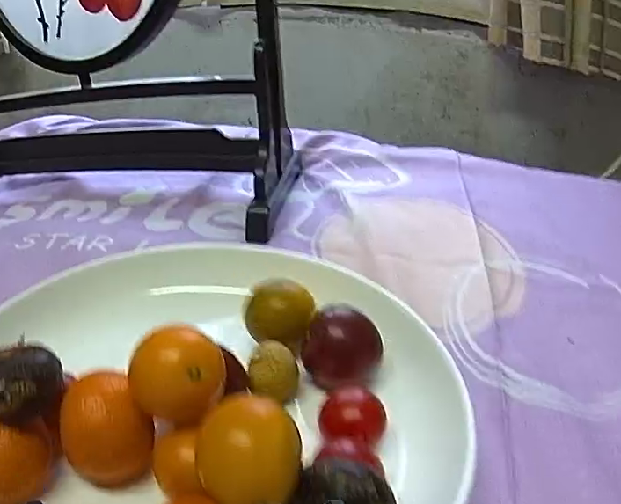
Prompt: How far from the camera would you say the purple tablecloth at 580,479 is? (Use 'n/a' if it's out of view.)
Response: approximately 21.9 cm

